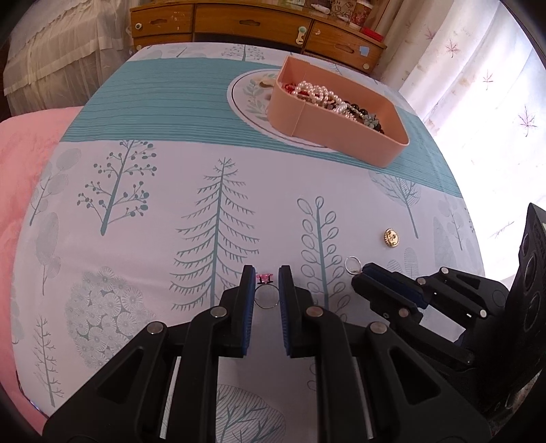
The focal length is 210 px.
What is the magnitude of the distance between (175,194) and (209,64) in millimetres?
267

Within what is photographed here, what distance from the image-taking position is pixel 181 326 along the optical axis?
0.074 metres

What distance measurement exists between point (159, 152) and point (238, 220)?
0.108m

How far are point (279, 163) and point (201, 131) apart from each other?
0.298 feet

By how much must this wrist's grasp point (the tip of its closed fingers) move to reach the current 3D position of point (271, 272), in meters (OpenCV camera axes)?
(0.003, 0.008, 0.022)

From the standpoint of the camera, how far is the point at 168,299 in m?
0.128

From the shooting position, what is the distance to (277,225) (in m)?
0.171

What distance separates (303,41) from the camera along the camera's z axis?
26.03 inches

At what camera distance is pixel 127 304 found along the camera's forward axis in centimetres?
11.9

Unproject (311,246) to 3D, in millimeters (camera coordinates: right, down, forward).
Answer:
(36, 26, 169)

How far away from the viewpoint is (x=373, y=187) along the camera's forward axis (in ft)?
0.709

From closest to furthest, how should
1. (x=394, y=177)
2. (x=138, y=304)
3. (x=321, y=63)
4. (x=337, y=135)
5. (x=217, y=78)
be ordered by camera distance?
(x=138, y=304) < (x=337, y=135) < (x=394, y=177) < (x=217, y=78) < (x=321, y=63)

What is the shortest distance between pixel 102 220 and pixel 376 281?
0.224 m

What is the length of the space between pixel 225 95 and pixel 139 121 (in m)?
0.115

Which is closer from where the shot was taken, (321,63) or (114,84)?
(114,84)

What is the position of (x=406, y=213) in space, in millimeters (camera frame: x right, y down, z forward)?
(166, -1, 211)

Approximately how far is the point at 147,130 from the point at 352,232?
0.783 ft

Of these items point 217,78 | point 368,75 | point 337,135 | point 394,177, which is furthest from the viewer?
point 368,75

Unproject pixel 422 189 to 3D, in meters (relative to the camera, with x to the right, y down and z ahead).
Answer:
(0.223, -0.035, 0.242)

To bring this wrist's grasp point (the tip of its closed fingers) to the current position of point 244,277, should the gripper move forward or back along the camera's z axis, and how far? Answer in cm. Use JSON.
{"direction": "back", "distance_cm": 2.1}

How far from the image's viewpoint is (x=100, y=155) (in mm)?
167

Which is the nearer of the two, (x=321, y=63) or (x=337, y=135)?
(x=337, y=135)

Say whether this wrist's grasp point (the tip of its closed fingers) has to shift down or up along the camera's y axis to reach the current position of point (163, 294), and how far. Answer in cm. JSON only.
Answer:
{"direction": "down", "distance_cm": 2.2}

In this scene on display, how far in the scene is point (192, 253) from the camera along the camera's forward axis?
0.484 ft

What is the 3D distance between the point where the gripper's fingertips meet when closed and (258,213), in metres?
0.056

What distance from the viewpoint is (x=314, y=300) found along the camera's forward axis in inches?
5.84

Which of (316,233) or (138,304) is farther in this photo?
(316,233)
